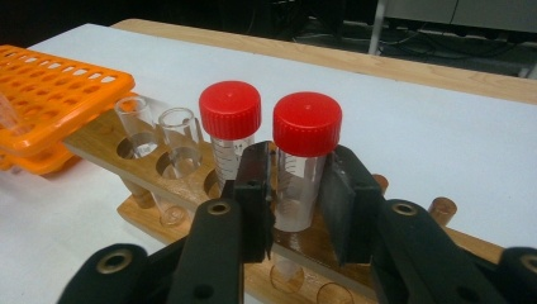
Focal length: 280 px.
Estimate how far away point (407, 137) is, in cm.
25.9
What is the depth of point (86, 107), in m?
0.25
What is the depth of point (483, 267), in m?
0.06
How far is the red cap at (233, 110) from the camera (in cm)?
8.9
